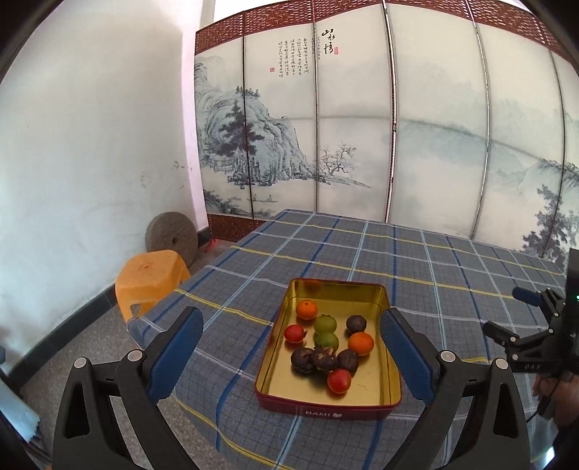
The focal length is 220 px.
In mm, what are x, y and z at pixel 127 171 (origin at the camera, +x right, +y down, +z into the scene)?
(-1111, -503, 1159)

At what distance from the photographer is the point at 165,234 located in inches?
57.94

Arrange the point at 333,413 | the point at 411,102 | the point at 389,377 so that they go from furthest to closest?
1. the point at 411,102
2. the point at 389,377
3. the point at 333,413

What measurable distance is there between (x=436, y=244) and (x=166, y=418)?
1242mm

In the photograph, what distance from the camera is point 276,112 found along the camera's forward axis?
3.996 feet

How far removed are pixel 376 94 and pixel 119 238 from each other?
177.3 centimetres

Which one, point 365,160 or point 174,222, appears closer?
point 365,160

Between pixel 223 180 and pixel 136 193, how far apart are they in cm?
67.8

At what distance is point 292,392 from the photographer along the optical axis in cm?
25.4

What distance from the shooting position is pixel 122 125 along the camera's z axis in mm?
1007

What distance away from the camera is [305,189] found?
4.545 feet

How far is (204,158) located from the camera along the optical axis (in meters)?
1.578

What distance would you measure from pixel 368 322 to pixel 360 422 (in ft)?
0.619

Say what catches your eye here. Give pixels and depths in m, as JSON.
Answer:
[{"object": "round stone wheel", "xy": [170, 238], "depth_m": 1.517}, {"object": "red tin", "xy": [327, 410], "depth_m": 0.197}, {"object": "bench", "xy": [415, 260], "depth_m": 0.534}, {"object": "orange stool", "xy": [152, 280], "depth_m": 0.738}, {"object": "painted folding screen", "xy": [362, 126], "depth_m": 0.973}, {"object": "red fruit", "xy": [339, 380], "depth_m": 0.243}]

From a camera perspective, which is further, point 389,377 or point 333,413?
point 389,377

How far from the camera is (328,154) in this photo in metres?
1.196

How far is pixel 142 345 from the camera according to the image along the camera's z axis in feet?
1.105

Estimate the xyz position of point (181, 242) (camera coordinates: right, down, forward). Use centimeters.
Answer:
(-86.0, -2.3, 161.1)
